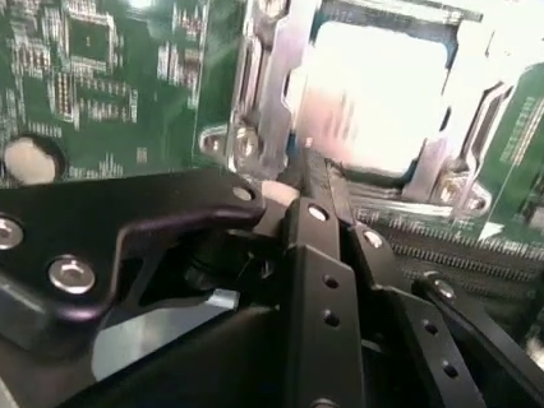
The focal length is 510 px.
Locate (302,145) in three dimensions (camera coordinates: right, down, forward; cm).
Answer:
(1.0, -1.9, 16.8)

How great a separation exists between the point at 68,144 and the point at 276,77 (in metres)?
0.086

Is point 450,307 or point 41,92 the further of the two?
point 41,92

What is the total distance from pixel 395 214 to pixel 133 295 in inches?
4.44

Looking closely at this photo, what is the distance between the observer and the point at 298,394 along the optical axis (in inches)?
2.53

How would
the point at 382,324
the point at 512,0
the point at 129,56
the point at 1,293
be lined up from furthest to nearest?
the point at 129,56, the point at 512,0, the point at 382,324, the point at 1,293

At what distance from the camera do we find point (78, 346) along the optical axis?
6.9 cm

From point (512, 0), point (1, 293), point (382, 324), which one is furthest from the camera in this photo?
point (512, 0)

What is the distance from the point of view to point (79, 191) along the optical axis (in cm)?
8.7

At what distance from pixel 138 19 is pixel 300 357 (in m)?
0.131

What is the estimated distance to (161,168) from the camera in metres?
0.188

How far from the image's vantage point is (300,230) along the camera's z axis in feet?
0.356

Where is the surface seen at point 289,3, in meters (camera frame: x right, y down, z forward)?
(0.005, -0.059, 0.148)

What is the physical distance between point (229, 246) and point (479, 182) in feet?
0.337

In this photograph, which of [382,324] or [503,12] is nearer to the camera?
[382,324]

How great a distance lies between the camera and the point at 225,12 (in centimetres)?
15.7

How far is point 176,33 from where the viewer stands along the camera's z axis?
163 mm

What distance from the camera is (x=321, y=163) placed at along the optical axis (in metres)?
0.161

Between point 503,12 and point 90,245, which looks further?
point 503,12

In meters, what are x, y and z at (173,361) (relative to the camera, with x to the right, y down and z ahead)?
(-0.014, 0.022, 0.071)

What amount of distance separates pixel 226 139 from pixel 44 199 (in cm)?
10.0

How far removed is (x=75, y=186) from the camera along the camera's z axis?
8.8 centimetres
